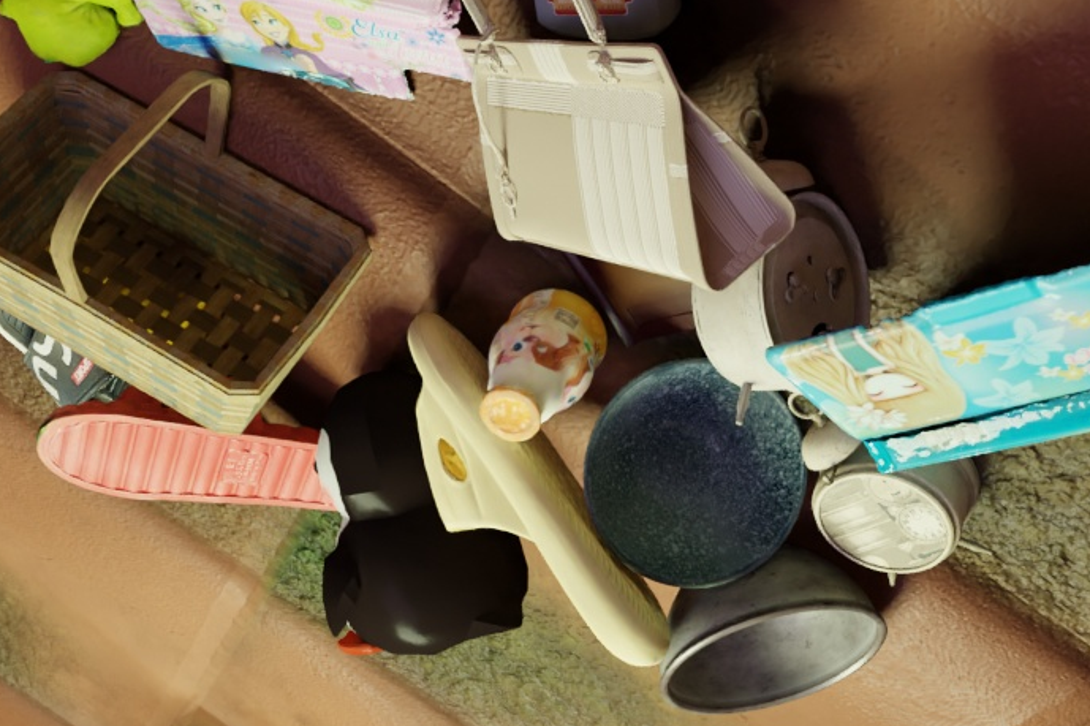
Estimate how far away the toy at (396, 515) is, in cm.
97.2
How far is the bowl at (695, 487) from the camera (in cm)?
88.0
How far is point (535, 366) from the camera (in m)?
0.822
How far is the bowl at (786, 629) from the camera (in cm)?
91.7
